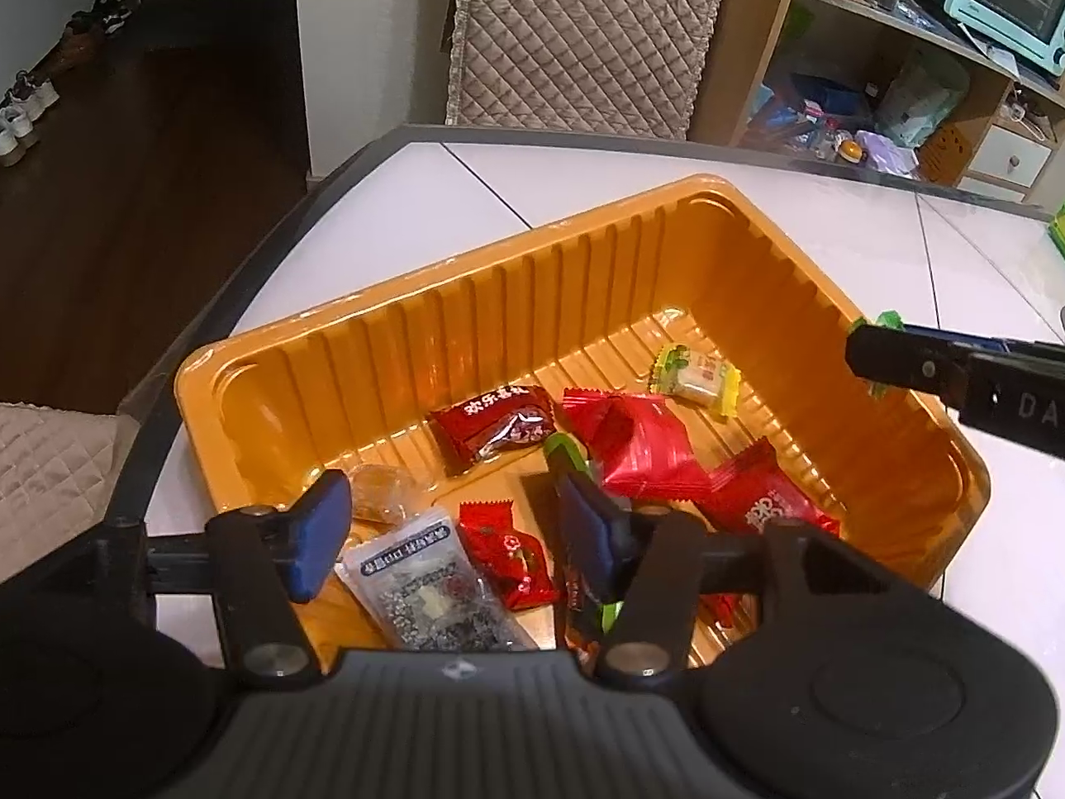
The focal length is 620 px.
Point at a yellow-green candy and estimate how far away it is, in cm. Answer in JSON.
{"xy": [696, 377], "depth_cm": 27.9}
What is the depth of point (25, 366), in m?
1.116
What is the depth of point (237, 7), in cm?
224.2
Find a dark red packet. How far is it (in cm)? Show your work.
Location: (493, 426)
Edges: (485, 393), (506, 451)
Size in pixels = sqrt((506 - 485)^2 + (451 - 393)^2) = 62 px
Real size ≈ 2.7 cm
Distance from the camera = focal length * real size / size in pixels = 620 * 2.7 / 62 = 27.0 cm
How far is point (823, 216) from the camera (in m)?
0.402
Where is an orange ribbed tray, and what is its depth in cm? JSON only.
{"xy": [556, 281], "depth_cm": 26.6}
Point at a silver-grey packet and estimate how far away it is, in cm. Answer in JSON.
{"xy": [424, 578], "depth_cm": 20.5}
